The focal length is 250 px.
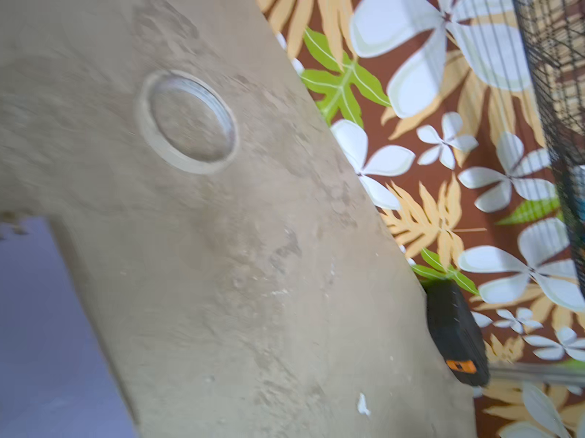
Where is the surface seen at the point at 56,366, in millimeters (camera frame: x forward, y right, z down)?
(121, -109, 64)

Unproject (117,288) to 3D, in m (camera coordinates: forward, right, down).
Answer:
(0.151, -0.103, 0.039)

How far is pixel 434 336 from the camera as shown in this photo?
52.7cm

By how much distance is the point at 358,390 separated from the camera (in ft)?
0.983

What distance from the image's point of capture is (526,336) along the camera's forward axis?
0.610m

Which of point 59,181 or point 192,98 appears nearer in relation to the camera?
point 59,181

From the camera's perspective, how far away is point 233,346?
0.644 ft

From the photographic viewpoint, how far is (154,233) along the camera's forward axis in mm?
172

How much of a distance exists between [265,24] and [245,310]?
370mm

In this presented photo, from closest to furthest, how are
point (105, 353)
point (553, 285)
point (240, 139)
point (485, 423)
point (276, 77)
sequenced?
point (105, 353) < point (240, 139) < point (276, 77) < point (553, 285) < point (485, 423)

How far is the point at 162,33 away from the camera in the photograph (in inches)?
8.50

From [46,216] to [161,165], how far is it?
0.225 feet

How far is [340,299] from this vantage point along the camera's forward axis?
30.7 centimetres

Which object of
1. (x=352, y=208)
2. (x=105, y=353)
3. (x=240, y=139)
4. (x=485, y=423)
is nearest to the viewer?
(x=105, y=353)

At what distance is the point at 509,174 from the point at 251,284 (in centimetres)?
49.3

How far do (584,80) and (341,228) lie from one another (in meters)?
0.375

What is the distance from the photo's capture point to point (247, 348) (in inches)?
8.06

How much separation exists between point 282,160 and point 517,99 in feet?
1.261

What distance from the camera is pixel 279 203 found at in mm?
264

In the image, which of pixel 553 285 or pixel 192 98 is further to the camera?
pixel 553 285

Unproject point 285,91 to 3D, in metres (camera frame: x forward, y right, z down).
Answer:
(0.341, -0.009, -0.166)

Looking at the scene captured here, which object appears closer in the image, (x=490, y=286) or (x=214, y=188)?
(x=214, y=188)

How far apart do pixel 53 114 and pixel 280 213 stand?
0.176 meters
